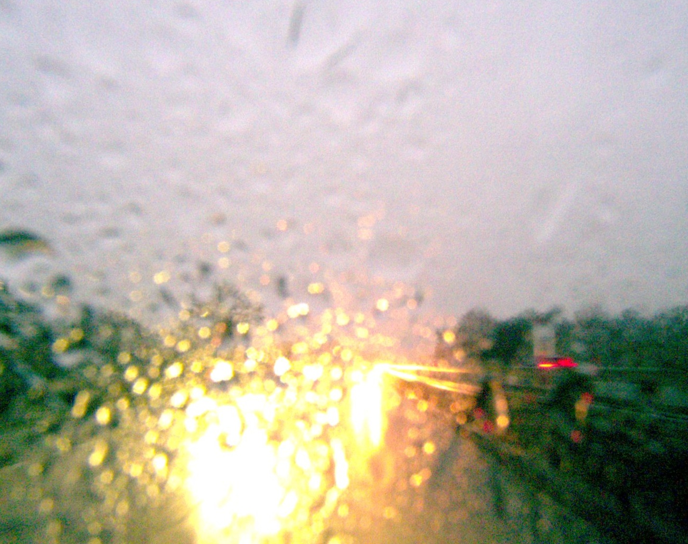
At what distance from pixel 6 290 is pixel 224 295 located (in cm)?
3960

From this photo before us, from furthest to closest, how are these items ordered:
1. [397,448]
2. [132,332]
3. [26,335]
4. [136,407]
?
[132,332], [26,335], [136,407], [397,448]

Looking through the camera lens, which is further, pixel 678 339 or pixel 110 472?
pixel 678 339

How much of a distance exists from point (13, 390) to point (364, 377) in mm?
30066

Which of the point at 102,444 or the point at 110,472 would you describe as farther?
the point at 102,444

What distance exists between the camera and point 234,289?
44.7 metres

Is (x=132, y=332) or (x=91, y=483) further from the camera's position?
(x=132, y=332)

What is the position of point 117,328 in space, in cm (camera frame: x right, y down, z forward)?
(-2700, 677, 5724)

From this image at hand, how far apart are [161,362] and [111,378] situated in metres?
15.2

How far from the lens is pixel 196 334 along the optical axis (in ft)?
133

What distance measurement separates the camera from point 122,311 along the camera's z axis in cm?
6546

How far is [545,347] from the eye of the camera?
5107 centimetres

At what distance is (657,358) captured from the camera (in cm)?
4245

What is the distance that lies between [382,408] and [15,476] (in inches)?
455

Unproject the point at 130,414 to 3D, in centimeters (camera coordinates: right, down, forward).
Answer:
(-785, 523, 1705)

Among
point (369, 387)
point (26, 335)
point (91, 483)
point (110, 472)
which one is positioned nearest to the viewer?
point (91, 483)

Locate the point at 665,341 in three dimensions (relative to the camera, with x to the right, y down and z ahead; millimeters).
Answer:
(27742, 6021, 40891)

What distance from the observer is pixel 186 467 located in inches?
307

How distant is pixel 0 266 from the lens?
65.0 m

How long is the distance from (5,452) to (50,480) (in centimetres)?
367

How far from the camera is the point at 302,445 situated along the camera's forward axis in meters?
9.41

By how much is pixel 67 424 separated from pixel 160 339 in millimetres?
58023

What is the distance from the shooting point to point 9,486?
21.7ft
